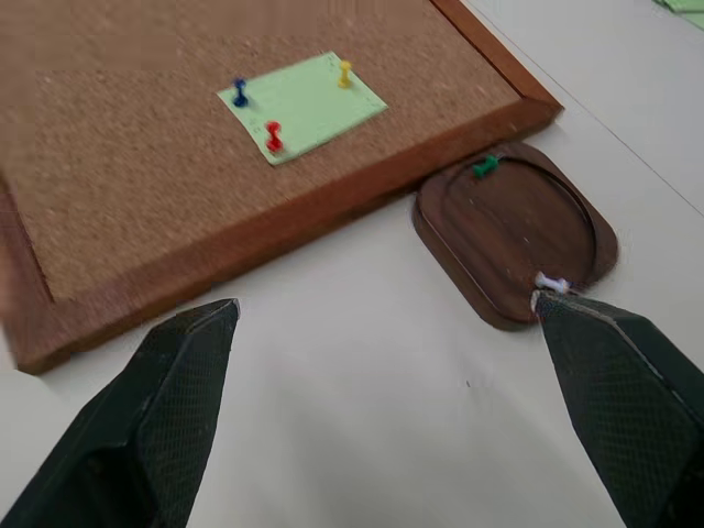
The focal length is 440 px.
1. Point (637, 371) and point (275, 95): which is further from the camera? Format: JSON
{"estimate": "point (275, 95)"}
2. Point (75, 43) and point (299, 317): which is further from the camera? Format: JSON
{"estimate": "point (75, 43)"}
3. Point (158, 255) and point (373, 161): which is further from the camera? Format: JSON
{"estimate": "point (373, 161)"}
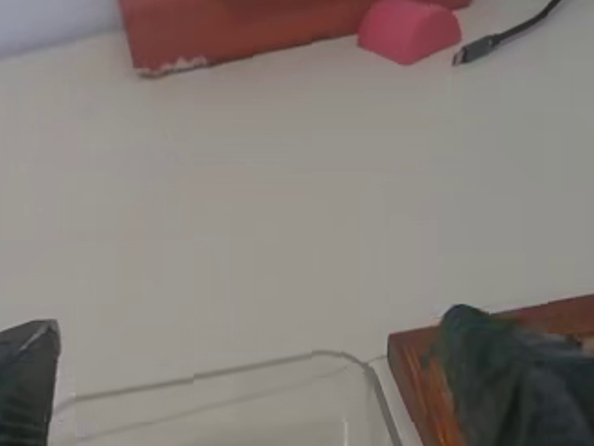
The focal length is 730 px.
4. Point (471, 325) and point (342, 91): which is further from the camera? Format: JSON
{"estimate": "point (342, 91)"}
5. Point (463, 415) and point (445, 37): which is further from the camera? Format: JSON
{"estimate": "point (445, 37)"}
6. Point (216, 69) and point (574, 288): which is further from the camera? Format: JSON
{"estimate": "point (216, 69)"}
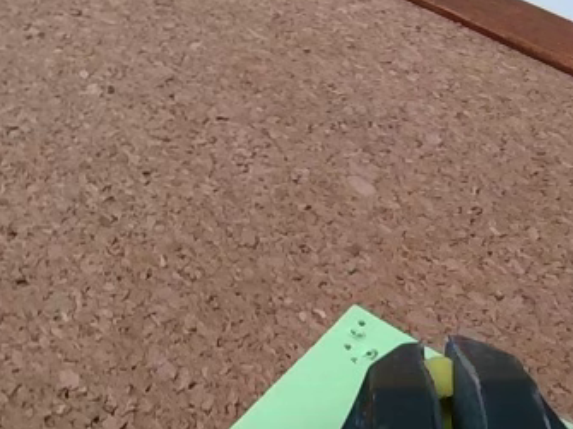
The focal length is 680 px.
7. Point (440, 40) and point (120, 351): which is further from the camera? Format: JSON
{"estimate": "point (440, 40)"}
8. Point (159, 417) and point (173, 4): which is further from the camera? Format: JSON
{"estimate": "point (173, 4)"}
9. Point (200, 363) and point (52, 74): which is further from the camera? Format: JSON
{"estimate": "point (52, 74)"}
